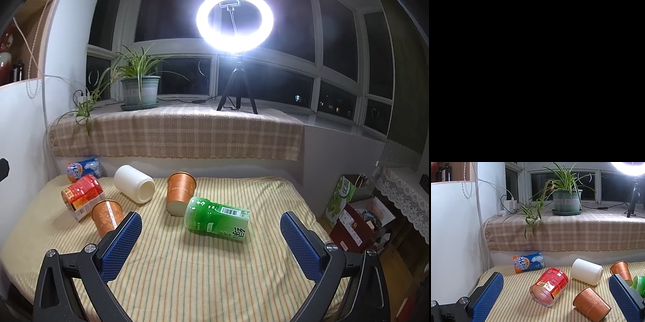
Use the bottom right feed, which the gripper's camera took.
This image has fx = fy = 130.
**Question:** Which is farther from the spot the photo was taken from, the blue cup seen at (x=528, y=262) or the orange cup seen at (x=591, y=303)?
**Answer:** blue cup

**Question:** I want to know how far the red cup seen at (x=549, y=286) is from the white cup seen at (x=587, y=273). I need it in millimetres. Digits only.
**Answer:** 137

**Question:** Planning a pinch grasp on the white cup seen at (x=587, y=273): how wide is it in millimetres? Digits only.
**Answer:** 71

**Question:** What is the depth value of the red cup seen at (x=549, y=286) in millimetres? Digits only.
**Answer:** 304

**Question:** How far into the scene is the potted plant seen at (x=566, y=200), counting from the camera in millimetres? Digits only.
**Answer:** 534

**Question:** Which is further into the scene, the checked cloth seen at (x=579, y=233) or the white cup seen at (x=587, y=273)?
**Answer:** checked cloth

